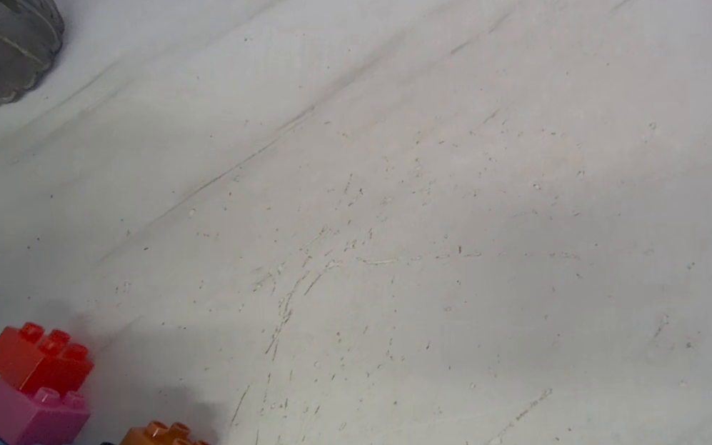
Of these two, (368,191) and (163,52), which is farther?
(163,52)

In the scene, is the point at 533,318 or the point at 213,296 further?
the point at 213,296

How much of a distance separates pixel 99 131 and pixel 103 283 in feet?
0.358

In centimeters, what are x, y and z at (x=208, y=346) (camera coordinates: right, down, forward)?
(-8.0, 6.6, 28.9)

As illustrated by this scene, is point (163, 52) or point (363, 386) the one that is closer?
point (363, 386)

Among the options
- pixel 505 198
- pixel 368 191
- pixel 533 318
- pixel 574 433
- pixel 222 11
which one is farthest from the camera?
pixel 222 11

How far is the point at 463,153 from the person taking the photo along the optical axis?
28.5 cm

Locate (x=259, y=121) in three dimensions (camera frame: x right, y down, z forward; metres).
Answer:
(-0.059, -0.060, 0.342)

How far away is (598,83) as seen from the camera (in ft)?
0.896

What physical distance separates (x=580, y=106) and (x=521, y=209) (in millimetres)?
71

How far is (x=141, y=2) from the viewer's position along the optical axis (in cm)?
42.3

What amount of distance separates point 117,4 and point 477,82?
0.293 metres

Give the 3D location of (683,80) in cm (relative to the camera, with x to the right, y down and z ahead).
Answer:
(19.0, -7.8, 25.6)

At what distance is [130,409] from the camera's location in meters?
0.288

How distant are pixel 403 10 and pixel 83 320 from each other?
0.892 feet

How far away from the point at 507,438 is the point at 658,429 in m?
0.071

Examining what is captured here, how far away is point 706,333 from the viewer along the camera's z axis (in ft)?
0.664

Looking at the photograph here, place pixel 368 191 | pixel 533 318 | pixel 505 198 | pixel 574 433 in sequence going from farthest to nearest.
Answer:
pixel 368 191
pixel 505 198
pixel 533 318
pixel 574 433

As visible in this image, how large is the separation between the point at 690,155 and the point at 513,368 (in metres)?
0.147

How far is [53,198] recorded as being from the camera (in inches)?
14.58

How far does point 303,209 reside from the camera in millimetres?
305

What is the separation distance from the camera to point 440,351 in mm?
243

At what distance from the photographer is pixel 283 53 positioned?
359 millimetres
